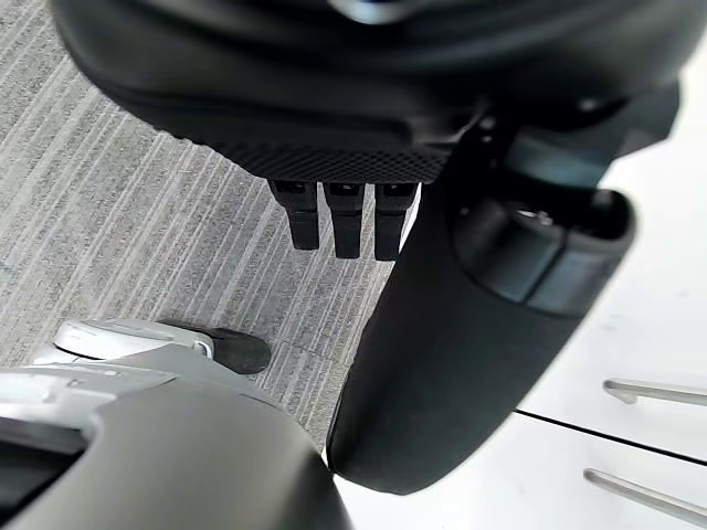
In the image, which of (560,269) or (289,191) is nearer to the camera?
(560,269)

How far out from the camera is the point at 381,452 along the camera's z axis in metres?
0.074

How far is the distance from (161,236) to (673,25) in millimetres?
647

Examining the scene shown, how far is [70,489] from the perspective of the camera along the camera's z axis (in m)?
0.061

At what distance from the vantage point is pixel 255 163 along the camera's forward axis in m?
0.080

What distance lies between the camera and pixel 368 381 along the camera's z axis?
69mm

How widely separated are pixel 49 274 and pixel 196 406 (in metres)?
0.575

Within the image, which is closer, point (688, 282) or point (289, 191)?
point (289, 191)

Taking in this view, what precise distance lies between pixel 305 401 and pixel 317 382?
0.040 m

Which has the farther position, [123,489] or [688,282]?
[688,282]

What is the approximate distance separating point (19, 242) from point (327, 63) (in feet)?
2.204

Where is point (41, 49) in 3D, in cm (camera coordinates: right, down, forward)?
(-53.0, -37.3, 51.2)

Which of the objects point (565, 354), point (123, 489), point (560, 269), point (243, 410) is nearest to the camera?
point (560, 269)

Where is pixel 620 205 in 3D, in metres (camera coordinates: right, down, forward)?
(0.036, -0.011, 0.048)

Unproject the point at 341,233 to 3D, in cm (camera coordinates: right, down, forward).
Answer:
(-1.4, -2.4, 16.9)

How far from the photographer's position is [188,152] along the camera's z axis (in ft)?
1.911

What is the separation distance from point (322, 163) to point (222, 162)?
0.615 meters

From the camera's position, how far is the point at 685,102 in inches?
12.02

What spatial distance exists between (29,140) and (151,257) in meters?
0.248

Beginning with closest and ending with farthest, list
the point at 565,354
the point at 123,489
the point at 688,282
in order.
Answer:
1. the point at 123,489
2. the point at 688,282
3. the point at 565,354

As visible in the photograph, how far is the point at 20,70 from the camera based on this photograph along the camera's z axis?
498mm

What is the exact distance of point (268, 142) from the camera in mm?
61

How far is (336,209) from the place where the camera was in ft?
0.476
